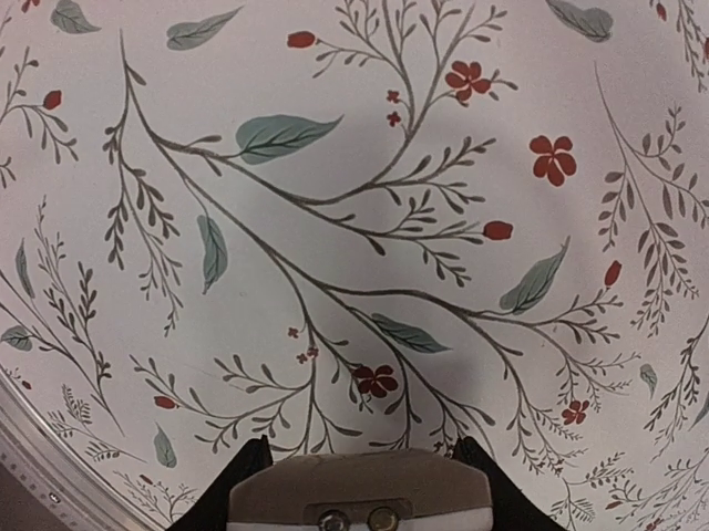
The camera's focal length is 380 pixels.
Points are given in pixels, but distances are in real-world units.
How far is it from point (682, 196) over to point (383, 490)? 141mm
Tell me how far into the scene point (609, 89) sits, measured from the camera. 94mm
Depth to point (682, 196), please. 103mm
